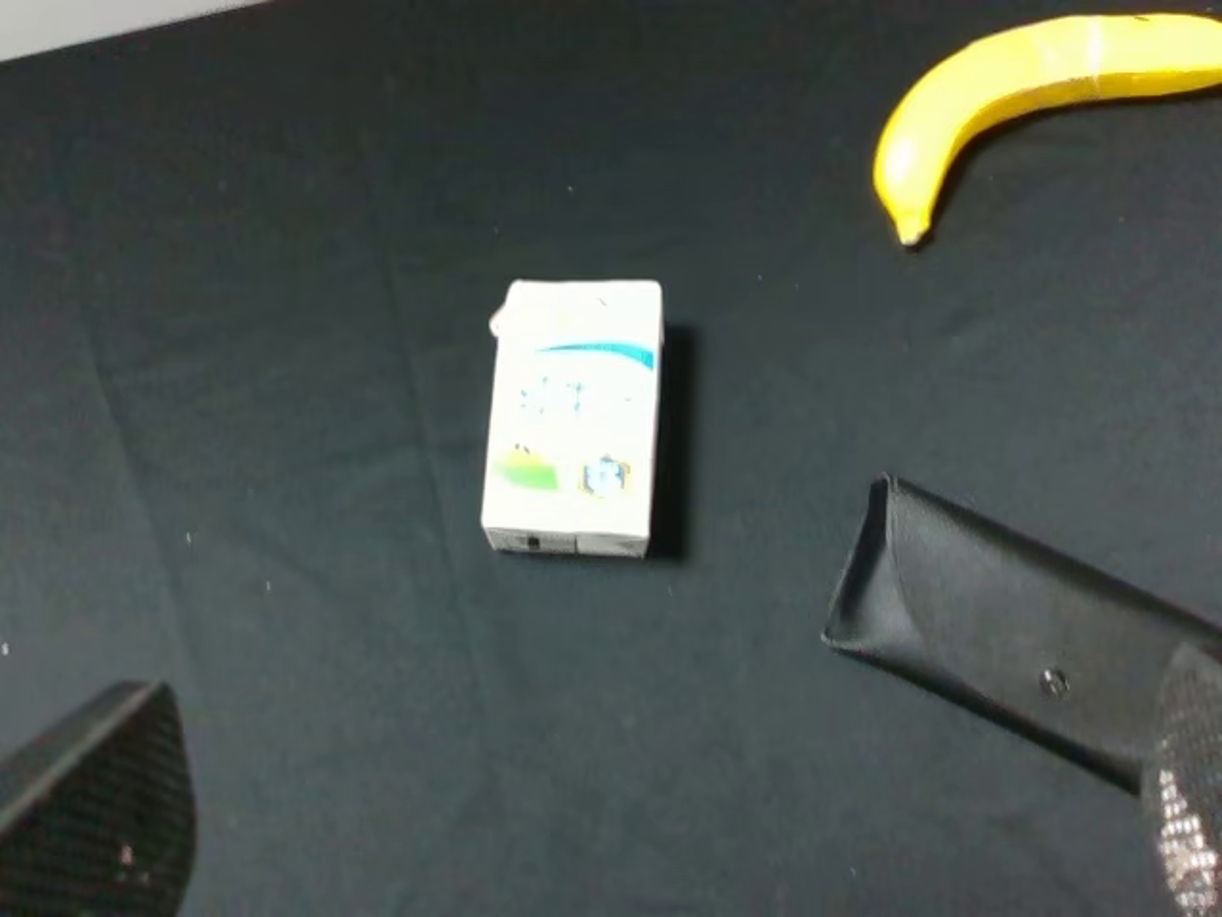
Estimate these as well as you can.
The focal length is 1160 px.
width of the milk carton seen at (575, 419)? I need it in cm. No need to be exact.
Approximately 7 cm.
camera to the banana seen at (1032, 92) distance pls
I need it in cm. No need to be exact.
Looks like 53 cm.
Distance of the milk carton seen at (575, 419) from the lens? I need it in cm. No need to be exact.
It's roughly 46 cm from the lens.
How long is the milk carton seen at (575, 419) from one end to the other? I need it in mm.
It's 112 mm long.
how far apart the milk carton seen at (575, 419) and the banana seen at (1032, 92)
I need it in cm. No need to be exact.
It's about 26 cm.
